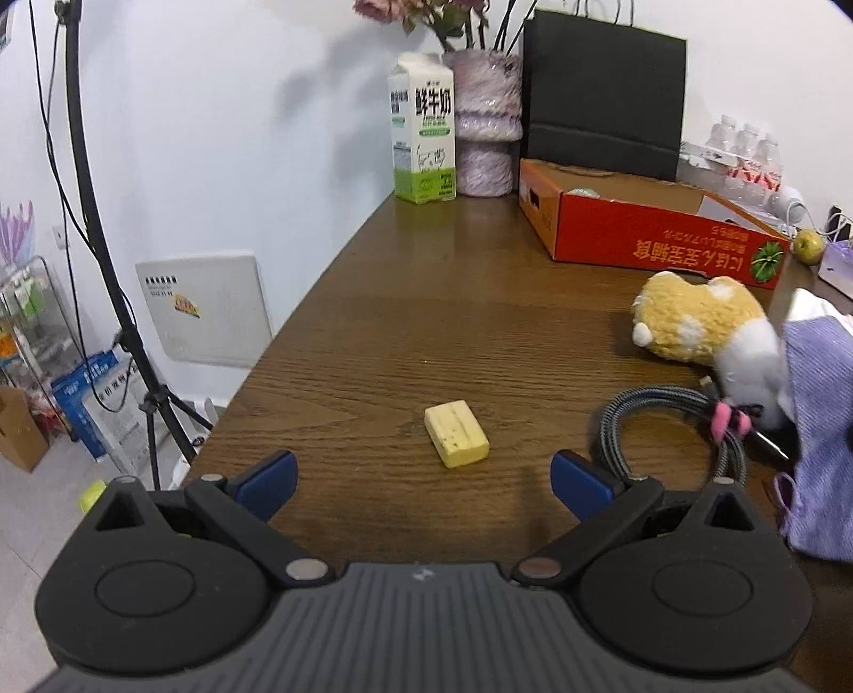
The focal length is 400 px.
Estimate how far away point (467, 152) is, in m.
0.56
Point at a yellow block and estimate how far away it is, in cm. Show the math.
Location: (460, 441)
Endpoints: (434, 444), (477, 422)
Span in the image = sqrt((477 - 434)^2 + (444 - 422)^2) = 48 px
Real span ≈ 2.3 cm
Distance = focal length * real span / span in the image = 400 * 2.3 / 48 = 19.2 cm
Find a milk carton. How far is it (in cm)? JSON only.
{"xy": [419, 82], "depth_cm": 45.6}
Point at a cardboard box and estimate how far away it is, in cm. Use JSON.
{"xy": [638, 222], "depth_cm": 33.8}
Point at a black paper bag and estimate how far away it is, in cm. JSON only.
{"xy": [602, 95], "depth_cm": 46.5}
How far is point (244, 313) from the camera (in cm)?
92.8
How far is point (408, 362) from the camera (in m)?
0.25
